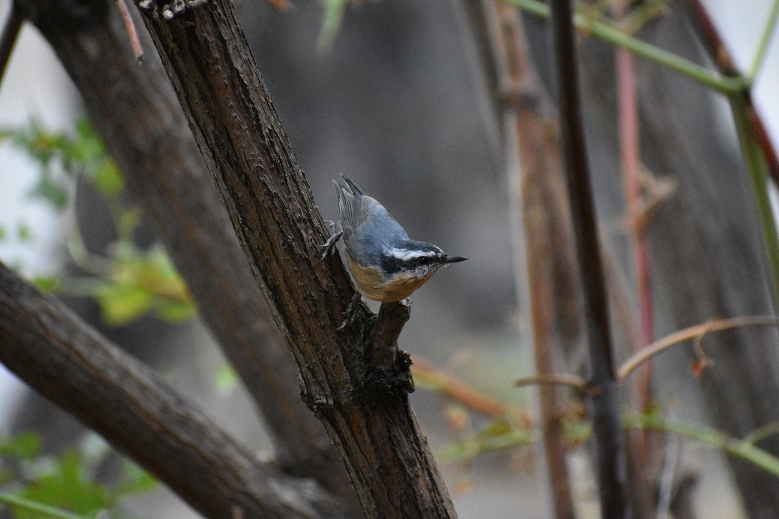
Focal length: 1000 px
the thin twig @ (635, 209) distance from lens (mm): 923
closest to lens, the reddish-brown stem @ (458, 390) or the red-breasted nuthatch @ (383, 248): red-breasted nuthatch
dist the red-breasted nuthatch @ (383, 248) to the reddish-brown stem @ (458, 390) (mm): 423
